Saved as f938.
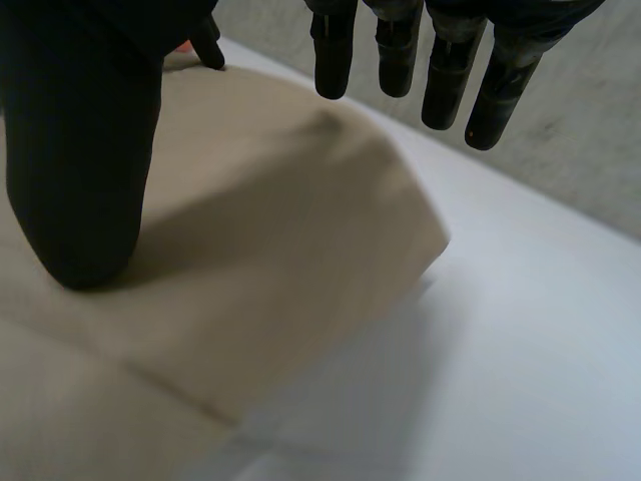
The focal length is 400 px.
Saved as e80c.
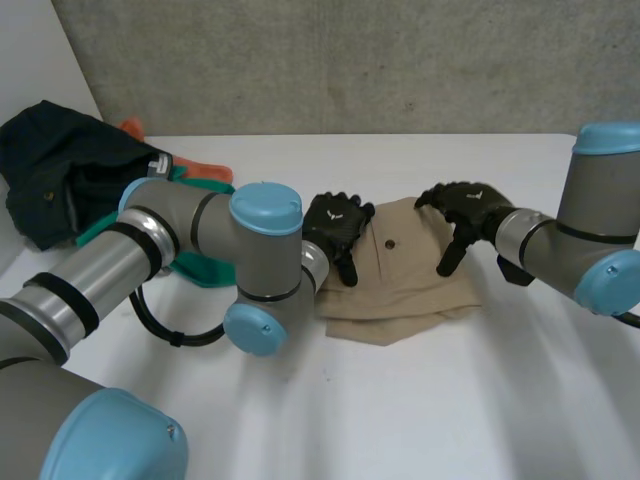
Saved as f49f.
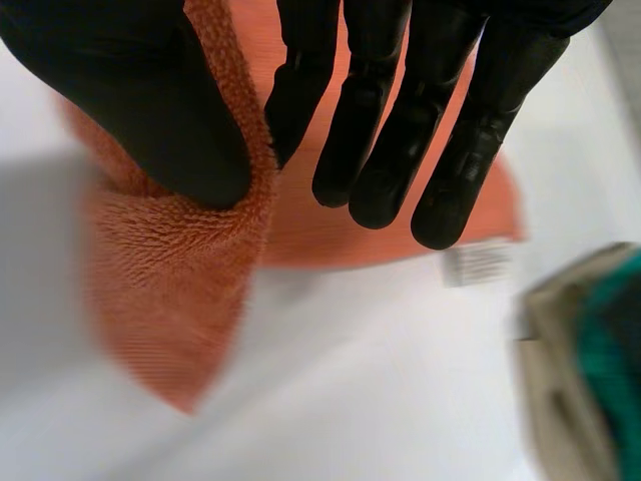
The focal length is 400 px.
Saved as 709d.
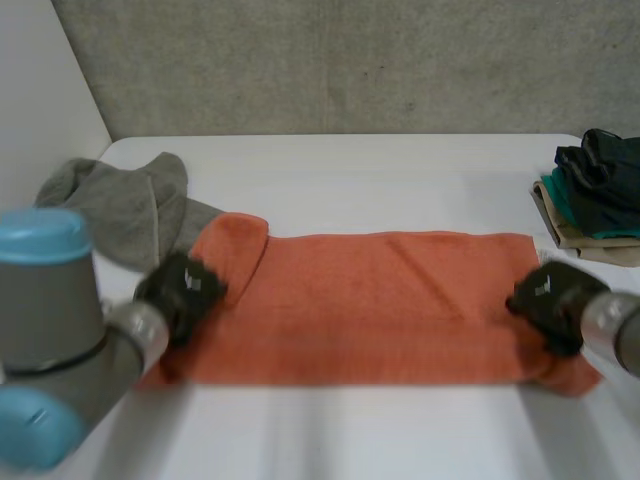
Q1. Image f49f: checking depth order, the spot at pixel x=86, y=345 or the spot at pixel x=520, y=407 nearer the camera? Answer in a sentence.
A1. Weighing the spot at pixel x=86, y=345 against the spot at pixel x=520, y=407 for camera distance, the nearer is the spot at pixel x=86, y=345.

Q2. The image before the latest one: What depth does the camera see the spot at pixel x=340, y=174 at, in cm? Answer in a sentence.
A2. Relative to the camera, the spot at pixel x=340, y=174 sits at a depth of 13.5 cm.

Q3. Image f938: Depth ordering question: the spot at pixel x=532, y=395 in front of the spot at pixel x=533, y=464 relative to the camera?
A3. No.

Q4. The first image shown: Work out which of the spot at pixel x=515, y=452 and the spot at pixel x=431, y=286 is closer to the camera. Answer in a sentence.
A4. Comparing the spot at pixel x=515, y=452 and the spot at pixel x=431, y=286, the smaller distance from the camera belongs to the spot at pixel x=515, y=452.

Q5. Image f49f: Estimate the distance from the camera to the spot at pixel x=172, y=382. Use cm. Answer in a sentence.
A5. In camera coordinates, the spot at pixel x=172, y=382 has a depth of 15.6 cm.

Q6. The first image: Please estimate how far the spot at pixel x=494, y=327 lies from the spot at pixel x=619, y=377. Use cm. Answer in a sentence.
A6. As the crow flies, the spot at pixel x=494, y=327 to the spot at pixel x=619, y=377 is 7.7 cm.

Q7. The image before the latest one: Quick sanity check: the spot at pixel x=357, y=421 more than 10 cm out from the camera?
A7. Yes.

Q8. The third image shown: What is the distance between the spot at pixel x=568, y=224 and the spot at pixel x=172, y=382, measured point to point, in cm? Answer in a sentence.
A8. The straight-line distance between the spot at pixel x=568, y=224 and the spot at pixel x=172, y=382 is 39.0 cm.

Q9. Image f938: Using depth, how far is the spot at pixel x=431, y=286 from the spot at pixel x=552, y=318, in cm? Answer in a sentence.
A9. In the real scene, the spot at pixel x=431, y=286 and the spot at pixel x=552, y=318 are separated by 9.0 cm, point to point.

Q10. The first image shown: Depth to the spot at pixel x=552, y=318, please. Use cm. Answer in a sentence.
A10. Along the camera's viewing axis, the spot at pixel x=552, y=318 is 26.4 cm out.

